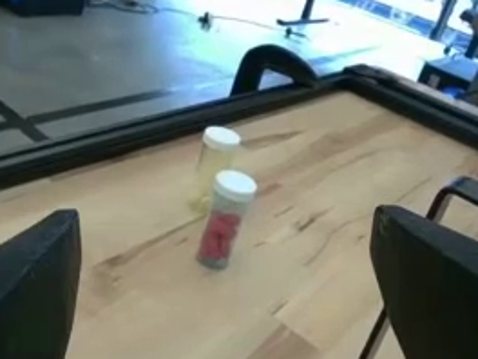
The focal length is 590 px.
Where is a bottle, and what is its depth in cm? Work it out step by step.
Position in the image: (232, 196)
Endpoints: (215, 267), (238, 173)
Span in the image = √((238 - 215)² + (267 - 173)²) = 97 px
Real span ≈ 6.6 cm
Depth = focal length · real span / span in the image = 590 · 6.6 / 97 = 40.1 cm
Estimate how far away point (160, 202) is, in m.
0.453
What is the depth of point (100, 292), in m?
0.349
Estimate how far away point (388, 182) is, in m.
0.576
